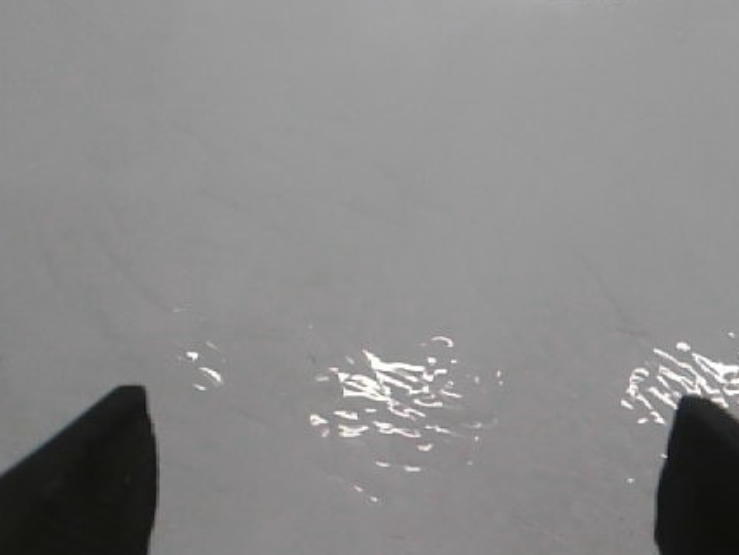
Relative to the camera, the spot at (x=590, y=132) sits at a depth of 277 mm.
The spot at (x=580, y=458) is more remote from the camera than the spot at (x=87, y=455) by 180 mm.
The camera is separated from the spot at (x=606, y=507) by 277 mm.
The estimated distance from the spot at (x=580, y=458) to the spot at (x=576, y=404) is 17 mm.
